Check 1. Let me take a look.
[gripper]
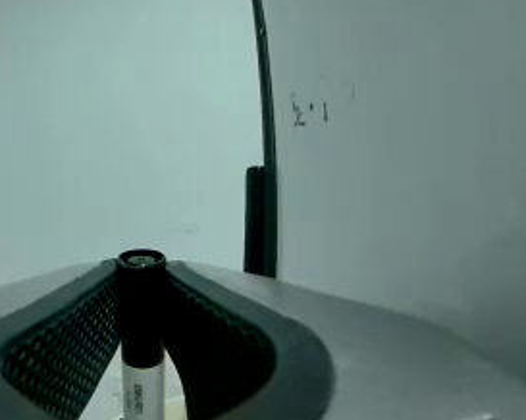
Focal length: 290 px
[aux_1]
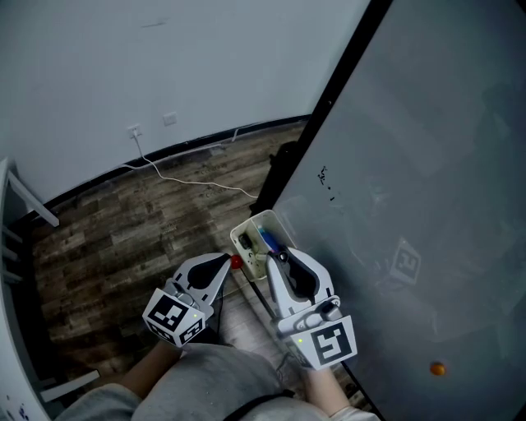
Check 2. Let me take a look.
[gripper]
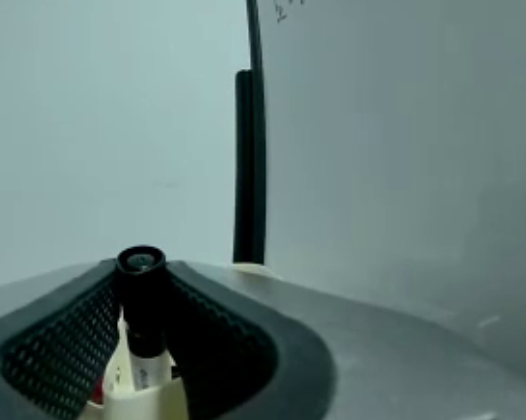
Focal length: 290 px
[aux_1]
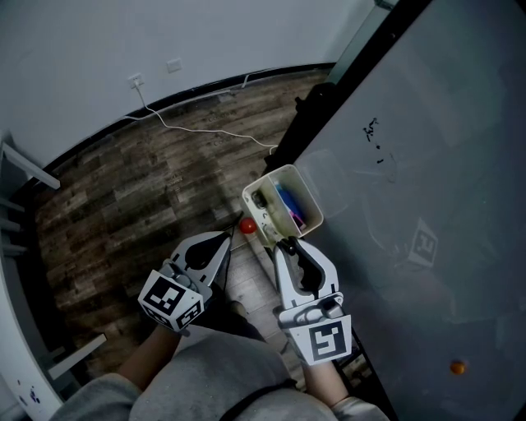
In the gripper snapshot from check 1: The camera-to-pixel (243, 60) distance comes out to 140 cm.
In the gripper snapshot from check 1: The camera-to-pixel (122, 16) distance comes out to 123 cm.
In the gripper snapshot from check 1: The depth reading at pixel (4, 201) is 106 cm.
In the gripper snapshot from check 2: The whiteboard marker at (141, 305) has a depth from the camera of 10 cm.
